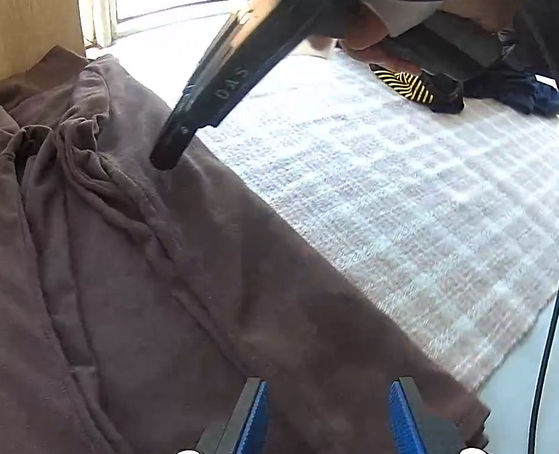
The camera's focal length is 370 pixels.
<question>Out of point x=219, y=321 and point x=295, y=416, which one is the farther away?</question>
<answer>point x=219, y=321</answer>
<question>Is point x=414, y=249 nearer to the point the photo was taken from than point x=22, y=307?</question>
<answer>No</answer>
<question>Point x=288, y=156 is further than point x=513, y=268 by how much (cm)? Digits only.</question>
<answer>7.3</answer>
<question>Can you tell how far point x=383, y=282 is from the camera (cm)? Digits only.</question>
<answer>24.0</answer>
